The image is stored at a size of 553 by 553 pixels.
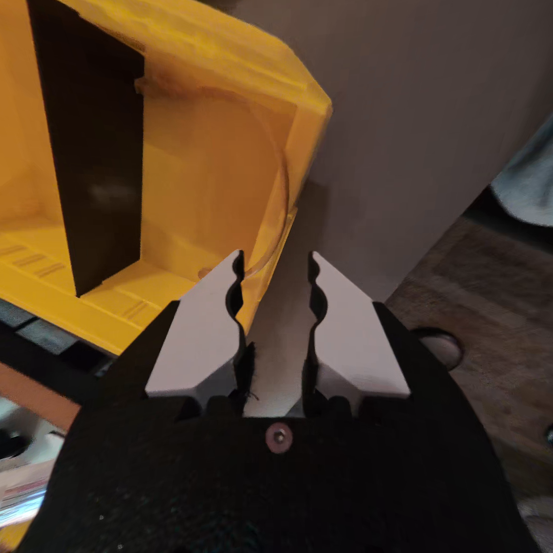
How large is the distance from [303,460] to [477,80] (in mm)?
211

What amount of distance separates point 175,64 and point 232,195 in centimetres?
9.7

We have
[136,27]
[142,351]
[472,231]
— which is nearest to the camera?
[142,351]

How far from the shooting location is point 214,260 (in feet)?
0.806

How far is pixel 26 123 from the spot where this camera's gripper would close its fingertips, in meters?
0.283

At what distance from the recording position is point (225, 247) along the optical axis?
235 mm

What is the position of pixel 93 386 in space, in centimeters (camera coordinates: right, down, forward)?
(-30.6, 18.4, 38.8)

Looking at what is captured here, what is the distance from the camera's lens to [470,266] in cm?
78.6

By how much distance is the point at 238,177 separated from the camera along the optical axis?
198mm

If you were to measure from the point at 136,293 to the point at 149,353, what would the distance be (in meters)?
0.188

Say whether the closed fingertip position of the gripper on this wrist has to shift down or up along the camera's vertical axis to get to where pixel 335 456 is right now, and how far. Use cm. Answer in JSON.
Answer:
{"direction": "down", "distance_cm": 5.2}

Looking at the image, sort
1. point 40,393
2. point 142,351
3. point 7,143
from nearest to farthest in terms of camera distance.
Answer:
point 142,351
point 7,143
point 40,393

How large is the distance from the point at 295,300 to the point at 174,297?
0.414 feet

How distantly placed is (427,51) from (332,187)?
90mm

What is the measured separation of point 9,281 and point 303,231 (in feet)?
0.854

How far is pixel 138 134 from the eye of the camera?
198mm

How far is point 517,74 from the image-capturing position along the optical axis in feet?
0.433

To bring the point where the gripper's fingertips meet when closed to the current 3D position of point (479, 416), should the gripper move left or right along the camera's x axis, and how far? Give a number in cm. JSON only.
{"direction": "right", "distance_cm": 92.1}

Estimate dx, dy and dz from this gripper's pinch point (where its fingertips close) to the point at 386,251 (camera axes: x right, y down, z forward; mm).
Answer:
(93, -6, 44)

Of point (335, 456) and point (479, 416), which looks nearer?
point (335, 456)

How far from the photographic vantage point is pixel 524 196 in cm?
24.5

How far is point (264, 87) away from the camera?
12.0 cm

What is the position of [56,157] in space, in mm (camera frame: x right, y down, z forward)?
(-141, -76, 148)

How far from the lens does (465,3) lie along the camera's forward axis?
125mm

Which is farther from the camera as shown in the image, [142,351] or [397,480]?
[142,351]

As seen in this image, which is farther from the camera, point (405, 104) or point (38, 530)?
point (405, 104)

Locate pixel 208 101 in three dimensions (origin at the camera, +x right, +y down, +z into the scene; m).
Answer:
(-0.052, -0.134, 0.178)
